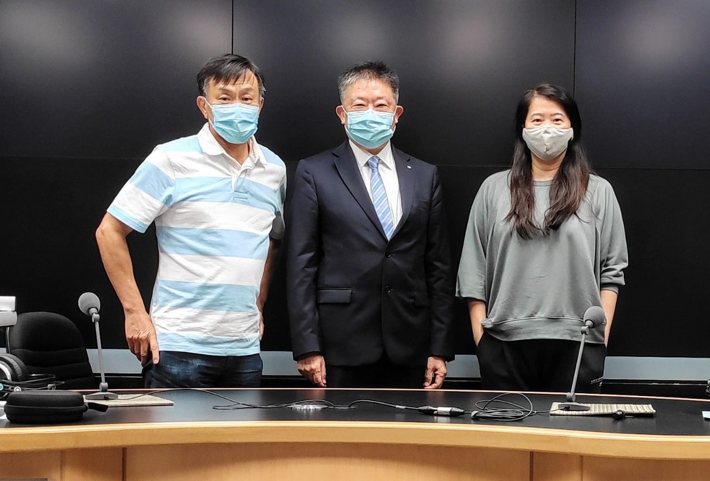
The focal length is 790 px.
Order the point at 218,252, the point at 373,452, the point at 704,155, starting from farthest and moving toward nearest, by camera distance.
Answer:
the point at 704,155 → the point at 218,252 → the point at 373,452

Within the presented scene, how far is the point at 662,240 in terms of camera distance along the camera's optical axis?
3428 mm

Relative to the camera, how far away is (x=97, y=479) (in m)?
1.62

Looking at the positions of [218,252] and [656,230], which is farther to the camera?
[656,230]

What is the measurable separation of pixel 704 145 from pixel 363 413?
2331 millimetres

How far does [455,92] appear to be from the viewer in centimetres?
344

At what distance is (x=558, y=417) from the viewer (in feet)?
5.93

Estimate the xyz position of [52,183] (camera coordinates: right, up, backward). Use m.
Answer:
(-1.30, 0.25, -3.40)

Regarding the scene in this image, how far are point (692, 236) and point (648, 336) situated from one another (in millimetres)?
476

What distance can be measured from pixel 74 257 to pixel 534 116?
2007 millimetres

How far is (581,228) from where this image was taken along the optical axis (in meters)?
2.79

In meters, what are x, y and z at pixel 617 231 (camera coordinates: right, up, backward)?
(0.95, 0.03, -2.86)

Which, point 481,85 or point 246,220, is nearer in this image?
point 246,220

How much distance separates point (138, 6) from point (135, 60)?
9.1 inches

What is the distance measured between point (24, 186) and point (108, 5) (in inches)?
33.8

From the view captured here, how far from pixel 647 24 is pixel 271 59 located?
64.3 inches

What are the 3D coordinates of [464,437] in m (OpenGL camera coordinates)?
(0.22, -0.40, -1.61)

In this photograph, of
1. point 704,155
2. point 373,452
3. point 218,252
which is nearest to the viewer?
point 373,452

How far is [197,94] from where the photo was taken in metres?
3.43

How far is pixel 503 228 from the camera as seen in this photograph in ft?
9.34

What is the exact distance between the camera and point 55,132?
340 cm

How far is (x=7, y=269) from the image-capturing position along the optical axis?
338cm

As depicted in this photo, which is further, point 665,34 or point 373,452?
point 665,34
